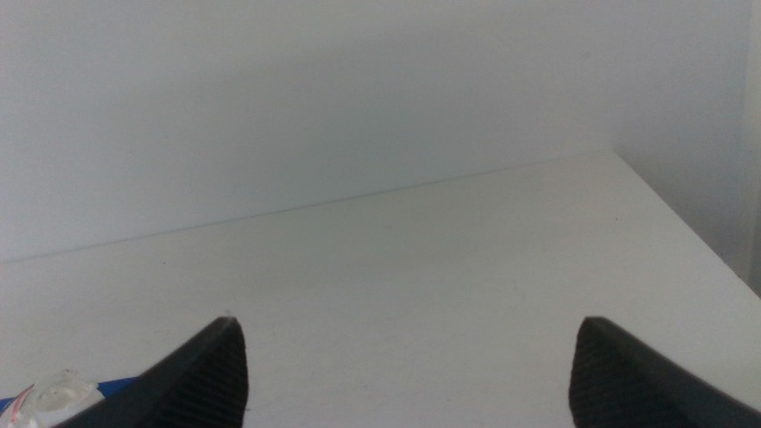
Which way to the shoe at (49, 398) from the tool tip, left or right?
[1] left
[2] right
1

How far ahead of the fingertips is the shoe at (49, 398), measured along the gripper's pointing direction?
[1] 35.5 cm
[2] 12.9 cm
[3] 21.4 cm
3

